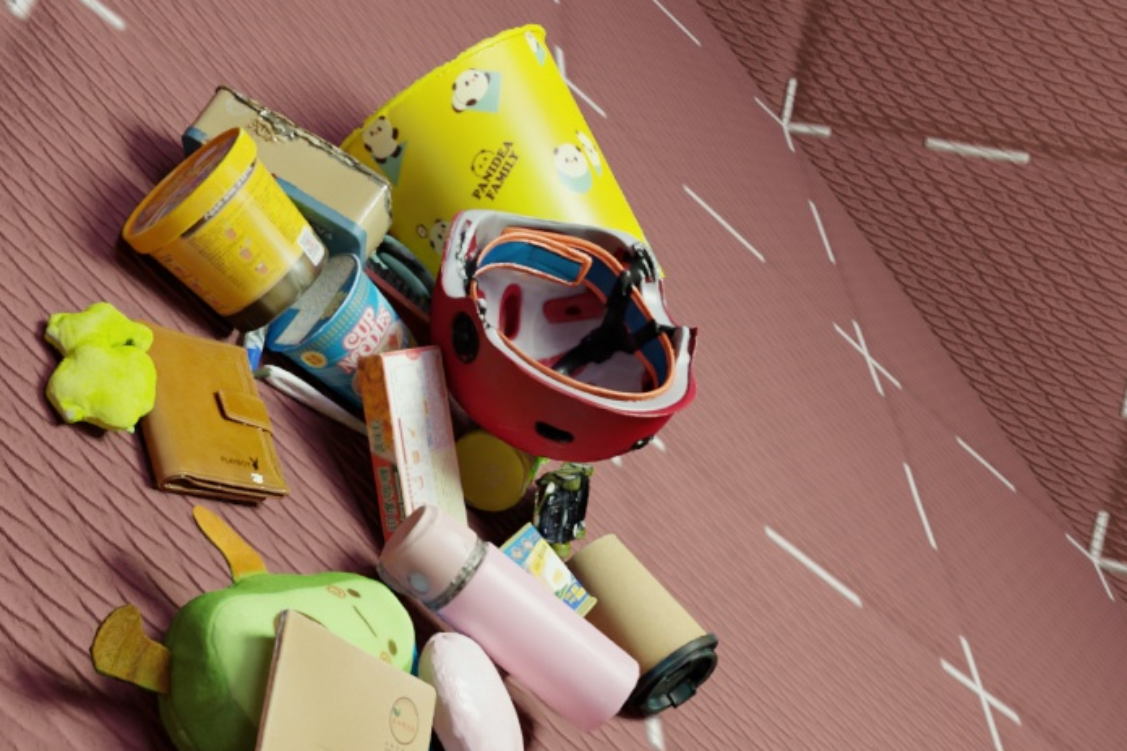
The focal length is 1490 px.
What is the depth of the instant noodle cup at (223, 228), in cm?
110.7
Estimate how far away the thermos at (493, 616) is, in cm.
107.4
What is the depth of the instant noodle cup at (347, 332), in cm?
117.1
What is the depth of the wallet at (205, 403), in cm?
103.1
